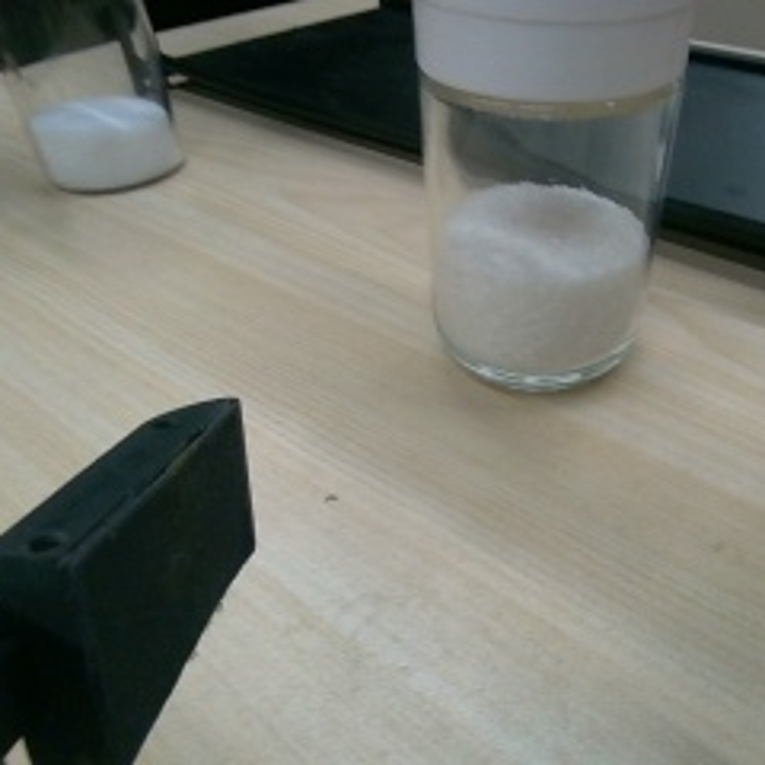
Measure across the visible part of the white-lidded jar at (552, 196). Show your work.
Actual span ≈ 5.5 cm
Edge pixels: (428, 196), (661, 196)
Span in the image = 661 − 428 = 233 px
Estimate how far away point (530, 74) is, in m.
0.13
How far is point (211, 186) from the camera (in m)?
0.30
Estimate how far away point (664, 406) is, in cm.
19.1
